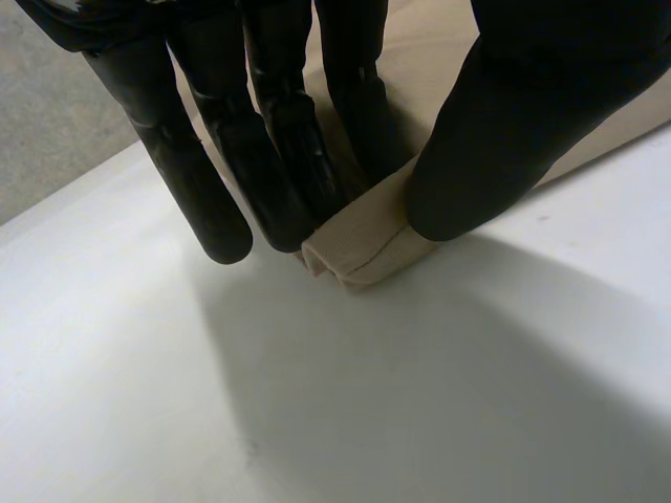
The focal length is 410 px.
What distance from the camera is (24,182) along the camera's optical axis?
1.732 ft

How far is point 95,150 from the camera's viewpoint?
0.549 metres

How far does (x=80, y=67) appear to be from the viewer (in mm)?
509

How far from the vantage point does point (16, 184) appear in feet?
1.722

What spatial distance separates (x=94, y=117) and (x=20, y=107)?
0.078m

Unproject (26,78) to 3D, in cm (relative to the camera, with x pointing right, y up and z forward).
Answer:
(-37.2, 21.3, 49.0)

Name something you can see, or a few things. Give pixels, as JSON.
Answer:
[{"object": "bare table", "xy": [316, 420]}, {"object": "shorts", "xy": [367, 246]}]

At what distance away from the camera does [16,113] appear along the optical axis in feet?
1.636

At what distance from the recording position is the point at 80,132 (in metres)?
0.534

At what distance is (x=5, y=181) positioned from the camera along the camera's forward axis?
0.519 metres

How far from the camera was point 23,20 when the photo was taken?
1.545ft

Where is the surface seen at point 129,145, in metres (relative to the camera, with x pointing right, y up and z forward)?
(-0.285, 0.152, 0.564)

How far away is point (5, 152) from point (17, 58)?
0.372 ft
